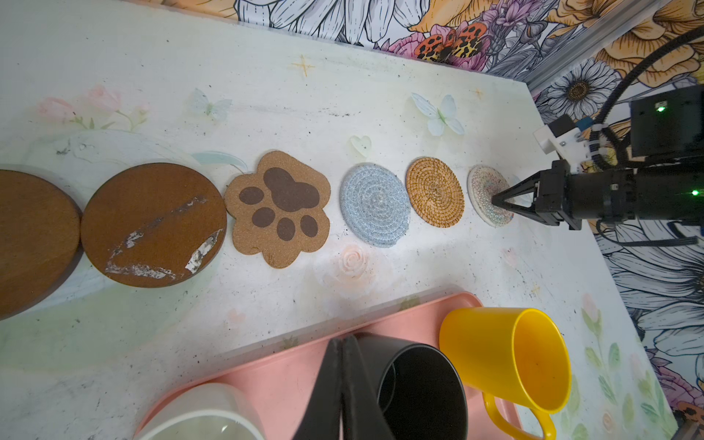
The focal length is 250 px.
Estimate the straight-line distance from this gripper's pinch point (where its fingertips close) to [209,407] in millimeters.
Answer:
89

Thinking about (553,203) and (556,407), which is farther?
(553,203)

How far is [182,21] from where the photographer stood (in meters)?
0.306

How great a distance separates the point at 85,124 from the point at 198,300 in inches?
7.55

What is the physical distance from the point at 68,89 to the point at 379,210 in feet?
1.126

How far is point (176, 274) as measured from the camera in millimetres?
217

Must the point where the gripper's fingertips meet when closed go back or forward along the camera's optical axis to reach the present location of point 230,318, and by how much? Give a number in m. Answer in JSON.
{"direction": "forward", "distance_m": 0.138}

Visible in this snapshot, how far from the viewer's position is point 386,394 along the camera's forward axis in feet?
0.846

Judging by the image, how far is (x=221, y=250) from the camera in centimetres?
24.7

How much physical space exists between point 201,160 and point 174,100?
7.4 centimetres

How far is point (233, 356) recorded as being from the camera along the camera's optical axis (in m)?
0.225

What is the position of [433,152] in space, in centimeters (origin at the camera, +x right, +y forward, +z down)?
(15.1, 41.1, -9.3)

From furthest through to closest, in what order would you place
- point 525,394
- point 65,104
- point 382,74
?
point 382,74, point 65,104, point 525,394

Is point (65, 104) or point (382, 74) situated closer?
point (65, 104)

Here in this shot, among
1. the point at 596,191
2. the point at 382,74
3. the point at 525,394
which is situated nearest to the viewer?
the point at 525,394

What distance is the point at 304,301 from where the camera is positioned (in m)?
0.262

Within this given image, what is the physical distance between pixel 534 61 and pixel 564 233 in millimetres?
395

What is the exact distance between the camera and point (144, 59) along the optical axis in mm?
275

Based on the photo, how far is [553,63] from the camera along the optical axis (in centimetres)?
59.2

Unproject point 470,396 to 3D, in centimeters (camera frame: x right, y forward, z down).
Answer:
(15.5, 29.9, 20.9)

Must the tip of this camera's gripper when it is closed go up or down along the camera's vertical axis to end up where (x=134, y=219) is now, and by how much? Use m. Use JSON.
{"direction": "up", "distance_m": 0.045}

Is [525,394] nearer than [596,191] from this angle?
Yes

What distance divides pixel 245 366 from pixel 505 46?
0.700 metres

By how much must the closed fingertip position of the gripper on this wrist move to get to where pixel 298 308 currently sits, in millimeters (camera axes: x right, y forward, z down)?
(-46, 163, 43)

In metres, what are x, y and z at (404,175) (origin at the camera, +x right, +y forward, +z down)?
(0.091, 0.369, -0.051)

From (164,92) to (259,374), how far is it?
0.292 metres

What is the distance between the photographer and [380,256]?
0.313 meters
